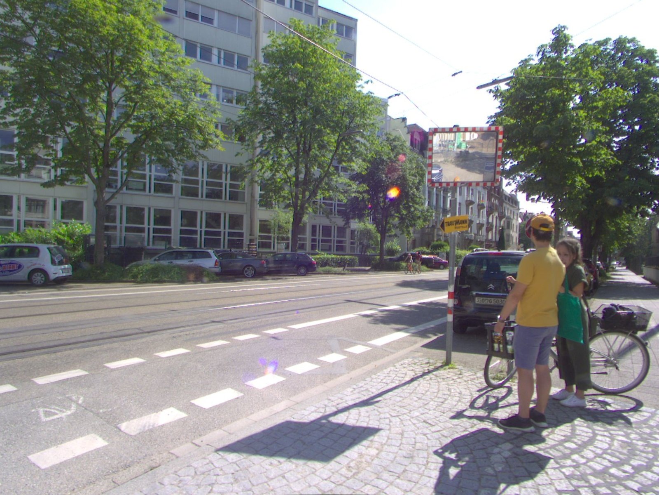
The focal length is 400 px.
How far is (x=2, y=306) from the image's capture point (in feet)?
30.6

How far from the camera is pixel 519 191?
574 inches

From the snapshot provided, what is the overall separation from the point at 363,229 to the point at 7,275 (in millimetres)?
35240

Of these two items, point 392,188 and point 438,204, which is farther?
point 438,204

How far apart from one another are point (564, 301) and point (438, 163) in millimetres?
2385

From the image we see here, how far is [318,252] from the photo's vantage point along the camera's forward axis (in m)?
40.0

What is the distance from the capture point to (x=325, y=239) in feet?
140

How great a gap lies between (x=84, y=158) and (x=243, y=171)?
1351 cm

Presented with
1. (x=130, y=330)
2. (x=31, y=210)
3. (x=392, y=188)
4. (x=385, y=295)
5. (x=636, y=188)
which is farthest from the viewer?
(x=392, y=188)

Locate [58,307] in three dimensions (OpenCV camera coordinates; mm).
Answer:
(-6391, 1351, 9528)

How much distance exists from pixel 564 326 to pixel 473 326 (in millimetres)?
4398

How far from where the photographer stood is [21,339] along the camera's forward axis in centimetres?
615

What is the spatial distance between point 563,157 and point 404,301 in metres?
6.73

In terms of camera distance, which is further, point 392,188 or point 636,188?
point 392,188

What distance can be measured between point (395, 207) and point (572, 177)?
24759 millimetres

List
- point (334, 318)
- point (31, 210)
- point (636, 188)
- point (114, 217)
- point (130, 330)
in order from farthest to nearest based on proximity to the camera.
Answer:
point (114, 217)
point (31, 210)
point (636, 188)
point (334, 318)
point (130, 330)

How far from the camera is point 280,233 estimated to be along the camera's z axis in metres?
35.4

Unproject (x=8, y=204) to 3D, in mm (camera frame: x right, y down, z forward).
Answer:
(-22585, -2908, 28492)

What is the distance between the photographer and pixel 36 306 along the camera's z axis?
30.8 ft

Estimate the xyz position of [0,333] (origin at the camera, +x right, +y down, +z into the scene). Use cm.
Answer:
(-535, 134, 656)

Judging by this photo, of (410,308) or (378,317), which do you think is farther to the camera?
(410,308)

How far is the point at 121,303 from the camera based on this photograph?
10.4m

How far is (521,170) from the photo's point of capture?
1348cm
